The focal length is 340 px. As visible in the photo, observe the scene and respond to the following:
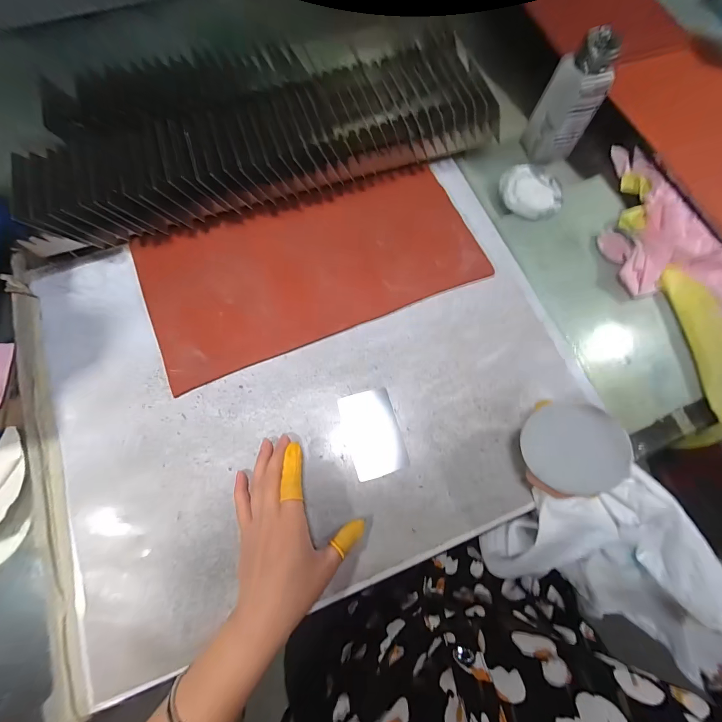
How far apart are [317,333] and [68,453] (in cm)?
27.6

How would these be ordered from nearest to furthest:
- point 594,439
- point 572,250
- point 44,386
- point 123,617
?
point 594,439 < point 123,617 < point 44,386 < point 572,250

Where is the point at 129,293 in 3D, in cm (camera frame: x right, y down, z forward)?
(-26.9, -7.9, 39.4)

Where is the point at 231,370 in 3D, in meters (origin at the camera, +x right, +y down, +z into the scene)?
(-0.141, 0.010, 0.367)

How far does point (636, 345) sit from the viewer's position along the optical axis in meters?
0.390

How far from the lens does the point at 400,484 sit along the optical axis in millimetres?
334

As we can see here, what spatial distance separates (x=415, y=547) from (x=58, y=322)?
45.1 centimetres

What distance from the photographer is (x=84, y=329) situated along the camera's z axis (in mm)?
378

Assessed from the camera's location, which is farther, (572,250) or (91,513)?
(572,250)

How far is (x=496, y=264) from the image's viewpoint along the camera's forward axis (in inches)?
16.16

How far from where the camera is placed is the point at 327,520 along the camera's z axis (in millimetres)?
322

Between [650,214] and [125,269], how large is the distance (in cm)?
65.0

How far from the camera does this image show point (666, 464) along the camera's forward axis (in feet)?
3.254

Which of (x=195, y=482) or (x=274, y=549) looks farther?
(x=195, y=482)

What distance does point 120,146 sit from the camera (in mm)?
339

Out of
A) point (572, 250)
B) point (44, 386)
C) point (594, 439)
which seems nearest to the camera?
point (594, 439)

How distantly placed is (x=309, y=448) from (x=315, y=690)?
0.293 meters

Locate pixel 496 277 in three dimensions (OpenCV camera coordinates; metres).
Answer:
(0.161, -0.100, 0.404)

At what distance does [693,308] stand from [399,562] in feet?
1.416

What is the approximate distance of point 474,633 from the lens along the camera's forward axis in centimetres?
23.4

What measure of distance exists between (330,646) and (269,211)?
530 mm

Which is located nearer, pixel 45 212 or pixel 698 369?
pixel 45 212

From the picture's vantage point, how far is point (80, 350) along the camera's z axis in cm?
37.1
